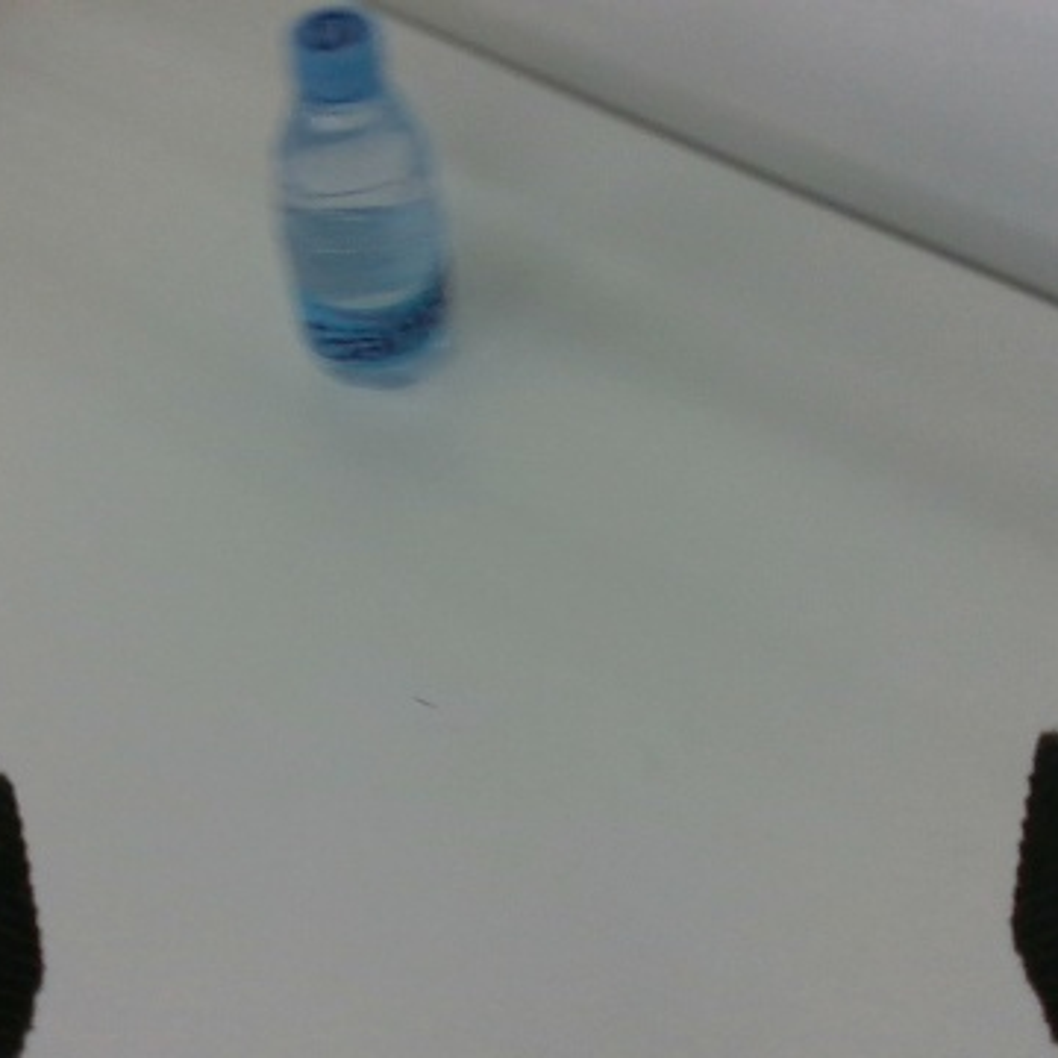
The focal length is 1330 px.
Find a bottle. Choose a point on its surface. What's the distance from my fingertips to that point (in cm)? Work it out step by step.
Where the fingertips would meet: pixel (537, 893), depth: about 11.9 cm
Bottle: pixel (362, 218), depth: about 49.5 cm
Ahead = object depth - fingertip depth = 49.5 - 11.9 = 37.6 cm
Right of the fingertips: about -4.2 cm
Down from the fingertips: about -15.0 cm
Distance = sqrt(ahead^2 + right^2 + down^2) = sqrt(37.6^2 + (-4.2)^2 + (-15.0)^2) = 40.7 cm
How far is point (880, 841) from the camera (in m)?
0.469
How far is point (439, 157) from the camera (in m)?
0.631
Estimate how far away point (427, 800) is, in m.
0.479
